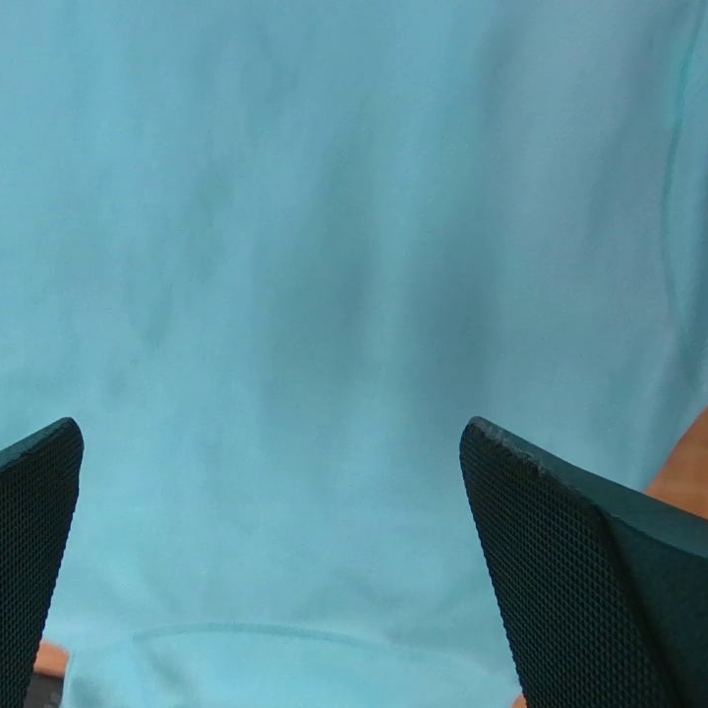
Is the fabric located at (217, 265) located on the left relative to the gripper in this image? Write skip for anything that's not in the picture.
Yes
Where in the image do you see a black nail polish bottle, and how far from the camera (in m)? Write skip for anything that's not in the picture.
skip
